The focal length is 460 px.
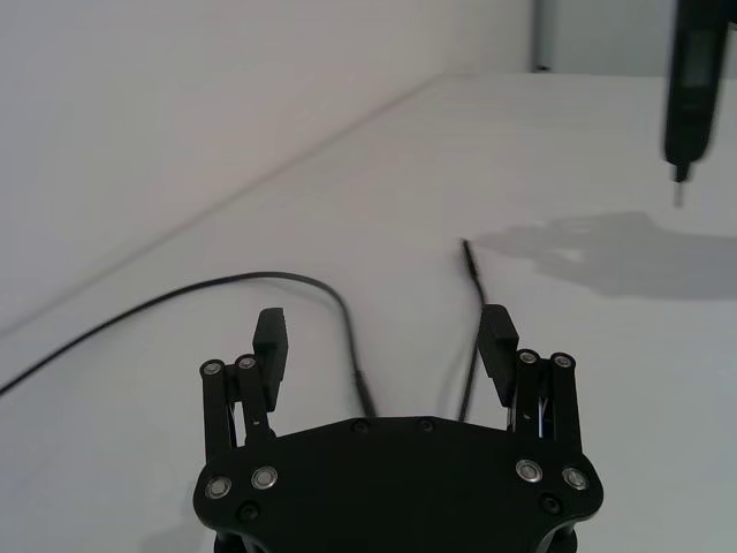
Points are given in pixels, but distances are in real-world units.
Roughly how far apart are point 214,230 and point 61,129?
0.170 meters

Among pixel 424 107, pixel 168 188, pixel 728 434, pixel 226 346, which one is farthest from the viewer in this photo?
pixel 424 107

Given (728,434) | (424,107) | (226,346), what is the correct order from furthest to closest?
1. (424,107)
2. (226,346)
3. (728,434)

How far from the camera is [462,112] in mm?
682

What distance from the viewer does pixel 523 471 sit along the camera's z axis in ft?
0.347

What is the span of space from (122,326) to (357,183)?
0.992 feet

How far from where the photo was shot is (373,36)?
2.315 feet

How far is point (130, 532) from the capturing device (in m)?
0.248

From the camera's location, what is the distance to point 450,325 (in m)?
0.336

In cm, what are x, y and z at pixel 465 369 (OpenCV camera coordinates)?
(6.5, 6.0, 30.1)

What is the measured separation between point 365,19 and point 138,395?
614mm

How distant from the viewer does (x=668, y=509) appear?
0.665 feet

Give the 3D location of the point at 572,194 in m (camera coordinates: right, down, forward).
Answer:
(0.196, -0.080, 0.430)

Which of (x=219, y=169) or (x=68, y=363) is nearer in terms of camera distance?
(x=68, y=363)

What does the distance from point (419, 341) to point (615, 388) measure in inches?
5.05

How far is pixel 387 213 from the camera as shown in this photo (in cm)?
48.8

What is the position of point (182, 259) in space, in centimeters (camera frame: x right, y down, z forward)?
(-19.4, -2.0, 47.4)

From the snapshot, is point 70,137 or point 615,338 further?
point 70,137

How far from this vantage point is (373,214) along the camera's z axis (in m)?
0.492

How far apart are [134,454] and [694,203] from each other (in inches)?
18.33

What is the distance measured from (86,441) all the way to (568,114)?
2.026ft

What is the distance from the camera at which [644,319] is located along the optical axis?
29.1cm

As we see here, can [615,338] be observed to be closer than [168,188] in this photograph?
Yes
